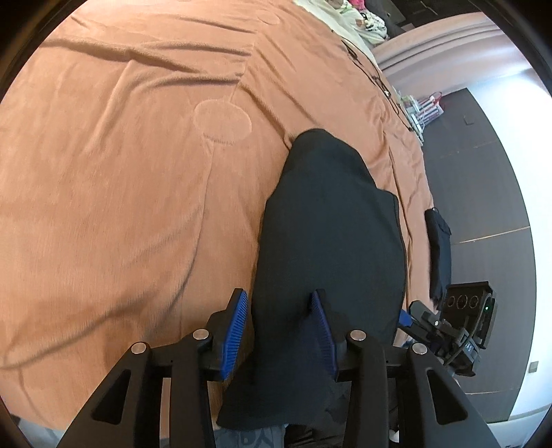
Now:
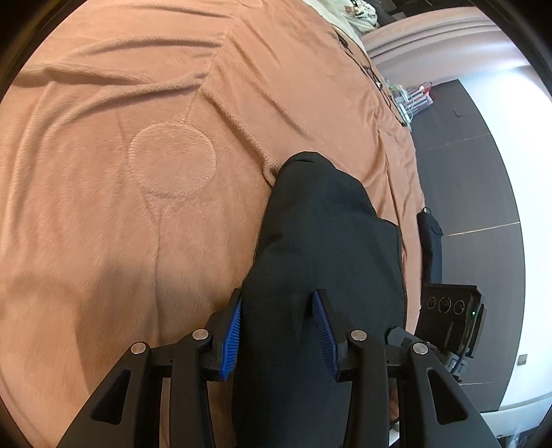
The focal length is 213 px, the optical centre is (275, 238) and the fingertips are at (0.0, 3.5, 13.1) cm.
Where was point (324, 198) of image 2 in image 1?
[328, 161]
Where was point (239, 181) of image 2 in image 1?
[267, 141]
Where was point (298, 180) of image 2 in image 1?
[308, 146]
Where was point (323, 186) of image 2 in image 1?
[327, 151]
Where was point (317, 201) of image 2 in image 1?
[322, 163]
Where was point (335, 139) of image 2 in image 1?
[341, 130]
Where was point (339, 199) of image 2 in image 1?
[341, 162]
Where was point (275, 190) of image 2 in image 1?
[291, 152]
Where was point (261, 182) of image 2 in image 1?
[282, 145]
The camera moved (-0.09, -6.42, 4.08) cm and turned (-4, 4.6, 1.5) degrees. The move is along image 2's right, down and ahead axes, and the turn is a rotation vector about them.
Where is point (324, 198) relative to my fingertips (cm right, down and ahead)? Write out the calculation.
Match in image 1: (328, 161)
Lens distortion: too large to triangulate
Depth by eye ≈ 15.1 cm
Right of the camera = (x − centre x) × depth ÷ focal length = (324 − 275) × 15.1 ÷ 213 = 3.5 cm
Down from the camera = (y − centre y) × depth ÷ focal length = (198 − 238) × 15.1 ÷ 213 = -2.8 cm
From the fingertips = (right, down, depth) − fingertips = (3.5, -2.8, 15.1) − (0.0, 3.5, 13.1) = (3.5, -6.3, 2.0) cm
Between the fingers? no
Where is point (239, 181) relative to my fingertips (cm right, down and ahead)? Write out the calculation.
Match in image 1: (267, 141)
Lens distortion: too large to triangulate
Depth by eye ≈ 13.3 cm
Right of the camera ≈ -2.4 cm
Down from the camera ≈ -3.7 cm
From the fingertips = (right, down, depth) − fingertips = (-2.4, -3.7, 13.3) − (0.0, 3.5, 13.1) = (-2.4, -7.2, 0.2) cm
Between the fingers? no
